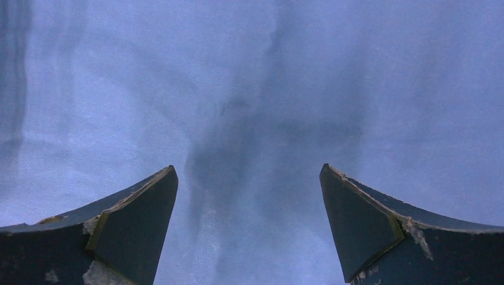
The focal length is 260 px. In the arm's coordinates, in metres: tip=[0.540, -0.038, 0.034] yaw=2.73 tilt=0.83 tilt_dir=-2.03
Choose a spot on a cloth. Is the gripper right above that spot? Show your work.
Cloth: pixel (245, 91)
Where the gripper would land: (246, 167)
Error right in the image ≈ -0.001 m
Error up in the image ≈ 0.049 m
Image right, in the arm's axes = (cos(yaw), sin(yaw)) = (cos(2.73), sin(2.73)) = (-0.916, 0.400)
Image up, in the arm's axes = (-sin(yaw), cos(yaw)) = (-0.400, -0.916)
Move = error right × image right + error up × image up = -0.001 × (-0.916, 0.400) + 0.049 × (-0.400, -0.916) = (-0.019, -0.045) m
New position = tip + move = (0.540, -0.038) + (-0.019, -0.045) = (0.521, -0.083) m
Distance to move = √((-0.019)² + (-0.045)²) = 0.049 m
Lined up (within 0.02 m)? 0.049 ≥ 0.02, so no
